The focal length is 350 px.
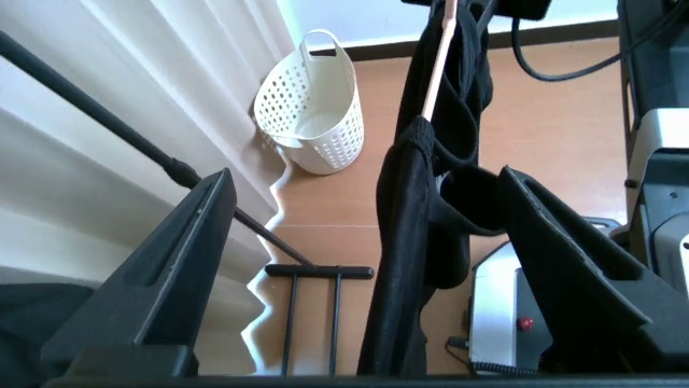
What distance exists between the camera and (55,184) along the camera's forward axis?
20.77 inches

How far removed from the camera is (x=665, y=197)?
1.198 feet

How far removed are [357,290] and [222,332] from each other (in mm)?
446

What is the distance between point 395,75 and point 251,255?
965 mm

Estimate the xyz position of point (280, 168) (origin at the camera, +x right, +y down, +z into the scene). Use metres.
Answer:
(-0.246, -0.103, 1.391)

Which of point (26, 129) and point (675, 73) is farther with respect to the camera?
point (26, 129)

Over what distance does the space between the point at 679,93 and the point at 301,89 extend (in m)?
1.174

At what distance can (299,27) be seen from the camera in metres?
1.493

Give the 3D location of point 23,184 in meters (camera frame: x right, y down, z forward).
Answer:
(-0.451, -0.013, 0.488)

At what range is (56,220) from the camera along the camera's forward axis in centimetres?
53.3

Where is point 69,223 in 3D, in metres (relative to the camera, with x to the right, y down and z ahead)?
(-0.436, 0.047, 0.552)

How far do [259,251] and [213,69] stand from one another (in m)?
0.592

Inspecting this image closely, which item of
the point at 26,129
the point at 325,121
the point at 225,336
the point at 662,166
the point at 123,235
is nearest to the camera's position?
the point at 662,166

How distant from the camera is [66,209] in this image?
0.546 meters

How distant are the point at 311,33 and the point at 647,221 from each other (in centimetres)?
117.2

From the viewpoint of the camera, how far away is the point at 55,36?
51.6cm

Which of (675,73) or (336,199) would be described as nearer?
(675,73)

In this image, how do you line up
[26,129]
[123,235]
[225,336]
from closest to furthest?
[26,129] < [123,235] < [225,336]

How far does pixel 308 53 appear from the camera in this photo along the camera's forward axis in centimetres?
129.2

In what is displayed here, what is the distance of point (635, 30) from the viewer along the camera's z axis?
16.34 inches

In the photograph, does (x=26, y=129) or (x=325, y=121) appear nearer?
(x=26, y=129)

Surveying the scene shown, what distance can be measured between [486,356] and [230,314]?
719mm

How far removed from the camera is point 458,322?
1.060 metres
